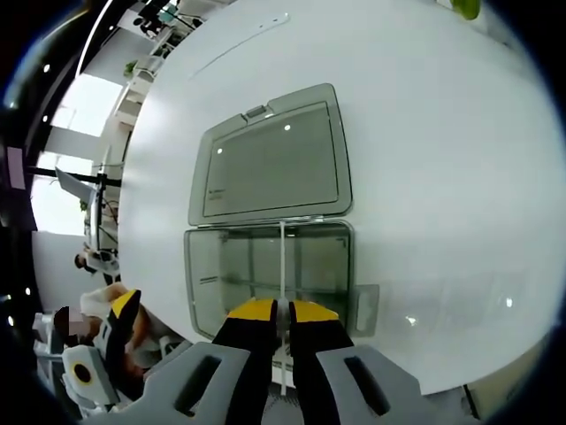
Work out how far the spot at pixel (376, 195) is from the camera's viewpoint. Approx. 0.138 m.
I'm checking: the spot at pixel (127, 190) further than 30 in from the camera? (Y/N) N.
